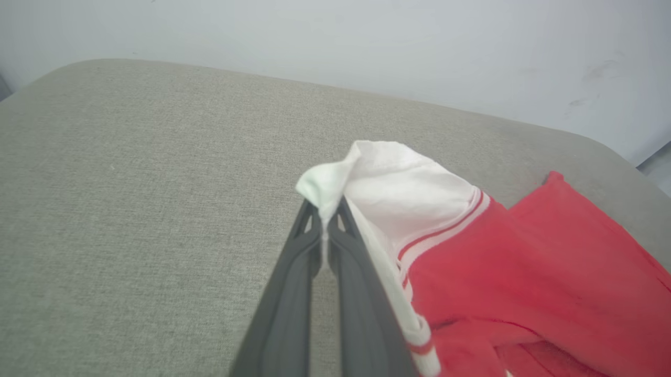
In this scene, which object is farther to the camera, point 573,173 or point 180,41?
point 180,41

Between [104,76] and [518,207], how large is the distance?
55.8cm

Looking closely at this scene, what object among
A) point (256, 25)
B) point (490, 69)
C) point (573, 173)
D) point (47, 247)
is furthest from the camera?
point (490, 69)

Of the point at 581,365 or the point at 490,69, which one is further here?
the point at 490,69

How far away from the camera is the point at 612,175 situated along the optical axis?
41.3 cm

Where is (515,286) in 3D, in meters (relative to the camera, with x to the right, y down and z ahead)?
(0.167, 0.097, 0.228)

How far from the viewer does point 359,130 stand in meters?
0.34

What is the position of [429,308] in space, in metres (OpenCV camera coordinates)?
(0.076, 0.101, 0.199)

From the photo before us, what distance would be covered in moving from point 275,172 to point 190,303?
0.13m

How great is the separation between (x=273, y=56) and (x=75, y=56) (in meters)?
0.43

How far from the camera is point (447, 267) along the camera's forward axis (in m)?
0.23

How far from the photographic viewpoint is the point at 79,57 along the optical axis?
52.6 cm

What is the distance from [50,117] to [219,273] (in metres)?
0.27

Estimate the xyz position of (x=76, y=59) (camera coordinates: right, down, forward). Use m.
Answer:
(-0.556, -0.263, 0.528)

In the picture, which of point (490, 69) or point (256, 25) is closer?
point (256, 25)

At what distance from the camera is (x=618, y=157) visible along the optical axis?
48.7 centimetres

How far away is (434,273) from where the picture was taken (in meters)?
0.22

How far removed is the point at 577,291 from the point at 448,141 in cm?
22.3

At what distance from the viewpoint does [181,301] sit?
16.8 centimetres

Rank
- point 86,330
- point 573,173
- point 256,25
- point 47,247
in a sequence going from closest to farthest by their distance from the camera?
point 86,330
point 47,247
point 573,173
point 256,25

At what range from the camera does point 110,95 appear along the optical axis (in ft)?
1.00

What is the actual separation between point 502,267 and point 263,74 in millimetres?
568

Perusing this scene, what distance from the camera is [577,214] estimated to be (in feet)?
1.01
